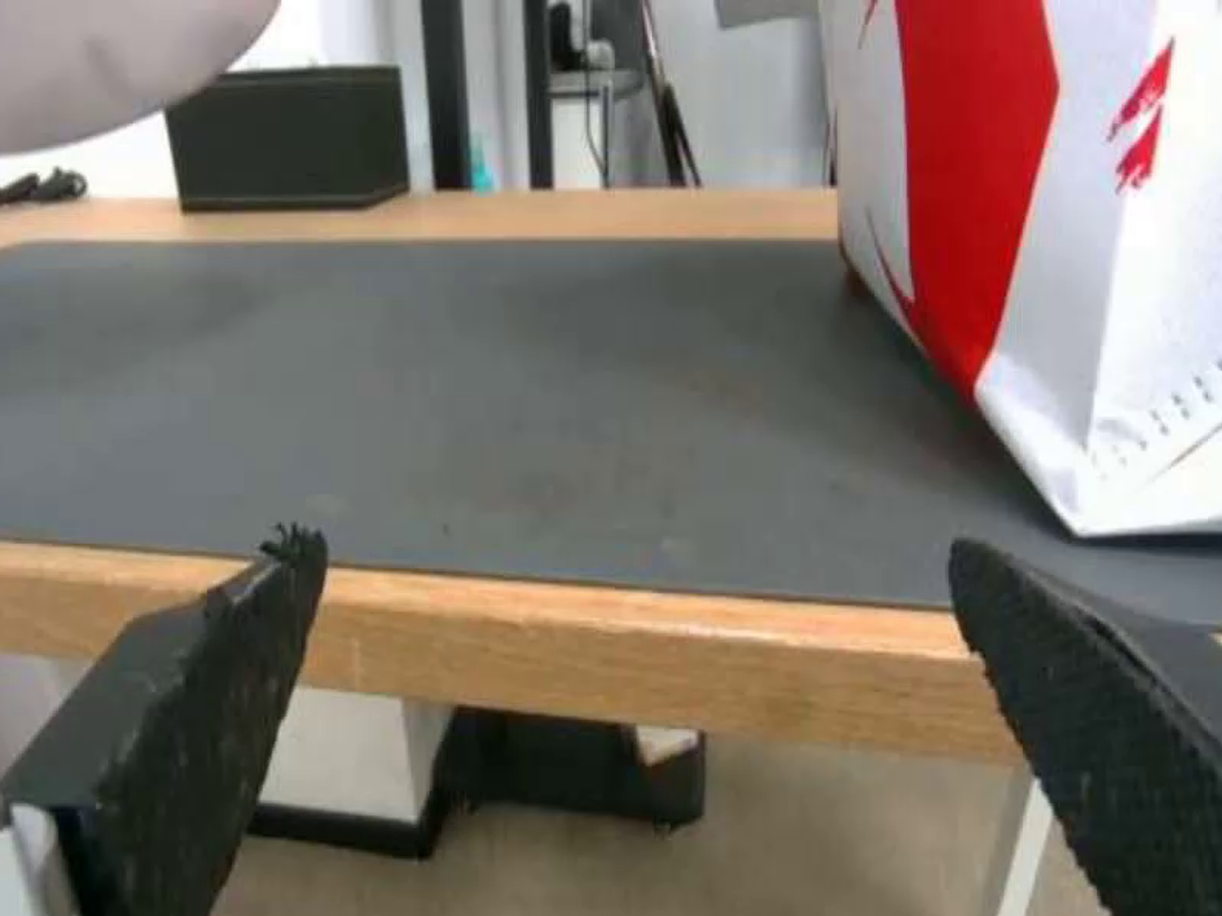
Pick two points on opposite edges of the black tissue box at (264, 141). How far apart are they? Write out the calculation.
Actual size: about 22.7 cm
Opposite edges: (172, 146), (403, 134)
Size in the image = sqrt((403 - 172)^2 + (146 - 134)^2) = 231 px
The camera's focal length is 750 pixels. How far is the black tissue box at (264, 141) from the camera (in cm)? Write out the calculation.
Distance = focal length * actual size / size in the image = 750 * 22.7 / 231 = 73.7 cm
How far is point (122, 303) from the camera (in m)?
0.472
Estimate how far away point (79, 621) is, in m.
0.243
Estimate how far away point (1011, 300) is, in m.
0.211
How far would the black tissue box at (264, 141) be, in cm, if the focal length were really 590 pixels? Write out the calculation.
Distance = focal length * actual size / size in the image = 590 * 22.7 / 231 = 58.0 cm
